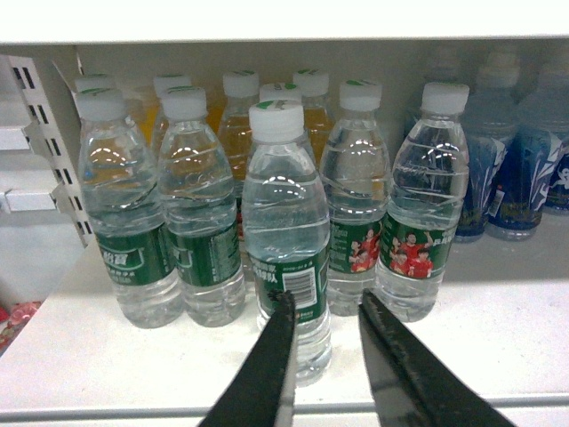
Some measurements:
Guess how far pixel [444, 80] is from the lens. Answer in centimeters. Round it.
44 centimetres.

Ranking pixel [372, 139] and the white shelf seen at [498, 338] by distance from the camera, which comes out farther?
That's the white shelf seen at [498, 338].

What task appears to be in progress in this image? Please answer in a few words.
Picking or placing items on a shelf.

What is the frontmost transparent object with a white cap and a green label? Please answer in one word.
Bottle

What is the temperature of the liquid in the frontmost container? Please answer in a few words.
It cannot be determined from the photo.

